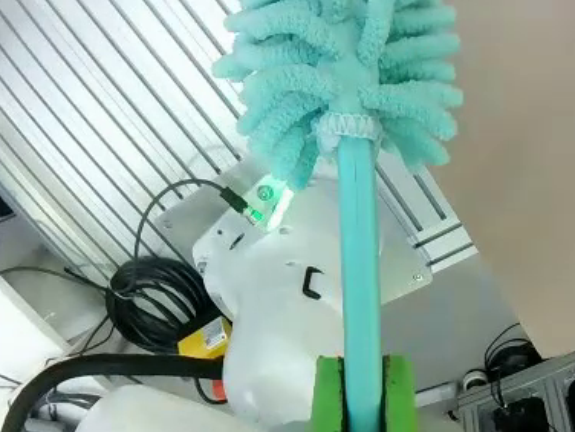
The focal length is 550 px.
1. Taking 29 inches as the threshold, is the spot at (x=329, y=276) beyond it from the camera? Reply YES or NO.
NO
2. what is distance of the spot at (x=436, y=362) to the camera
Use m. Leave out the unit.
1.740
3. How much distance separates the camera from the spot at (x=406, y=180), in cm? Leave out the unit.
56.9
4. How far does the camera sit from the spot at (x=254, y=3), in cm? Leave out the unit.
13.8
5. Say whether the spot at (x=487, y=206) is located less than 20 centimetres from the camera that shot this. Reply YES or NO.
NO
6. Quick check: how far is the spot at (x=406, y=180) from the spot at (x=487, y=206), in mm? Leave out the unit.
164
